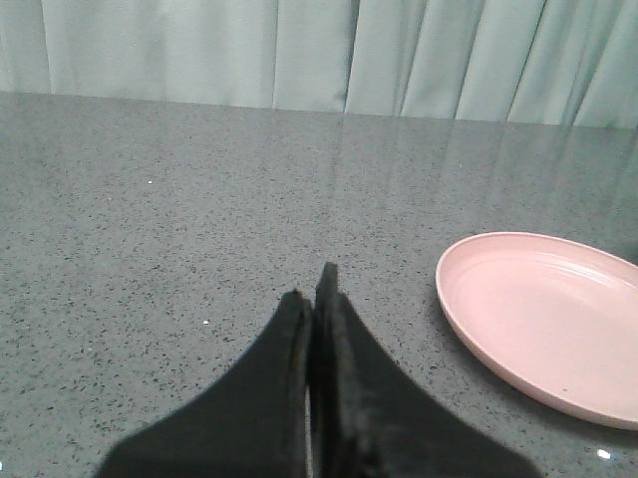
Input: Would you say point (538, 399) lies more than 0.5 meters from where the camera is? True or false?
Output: False.
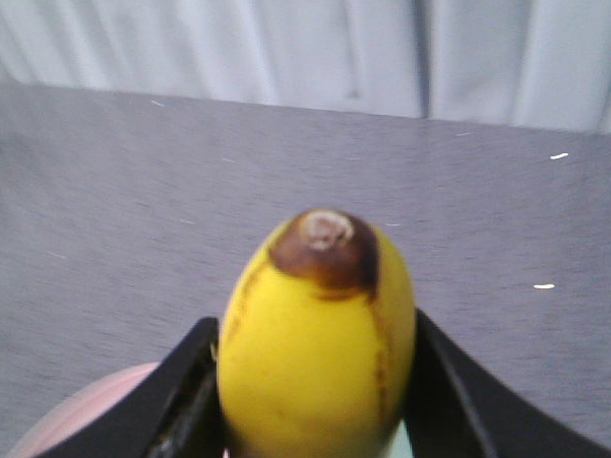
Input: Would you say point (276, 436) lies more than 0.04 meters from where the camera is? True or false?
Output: True.
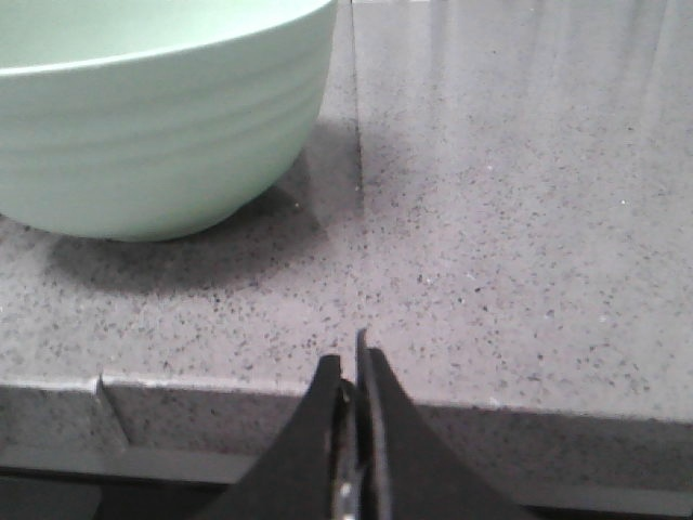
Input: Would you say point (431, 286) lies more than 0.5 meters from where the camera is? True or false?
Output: False.
